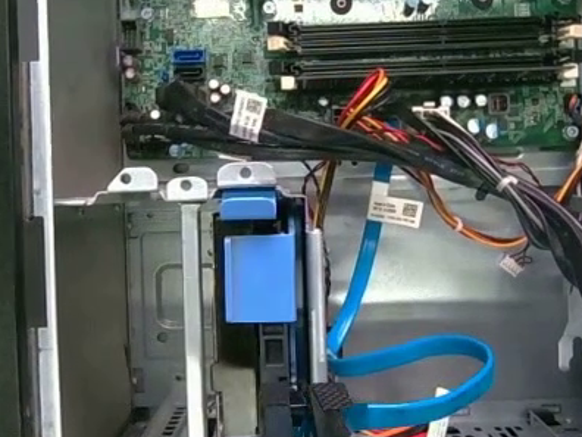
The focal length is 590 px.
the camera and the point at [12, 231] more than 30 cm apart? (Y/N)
N
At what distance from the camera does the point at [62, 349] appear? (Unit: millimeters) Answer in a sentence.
Along the camera's viewing axis, the point at [62, 349] is 172 mm out.
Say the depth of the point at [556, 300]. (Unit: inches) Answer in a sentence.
The point at [556, 300] lies at roughly 13.2 in from the camera.
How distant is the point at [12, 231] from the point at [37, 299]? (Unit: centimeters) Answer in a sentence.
The 3D distance between the point at [37, 299] and the point at [12, 231] comes to 2.1 cm.
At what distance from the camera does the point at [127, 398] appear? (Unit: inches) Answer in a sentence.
Along the camera's viewing axis, the point at [127, 398] is 12.2 in out.
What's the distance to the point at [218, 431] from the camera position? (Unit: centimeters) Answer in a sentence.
The point at [218, 431] sits 18.2 cm from the camera.
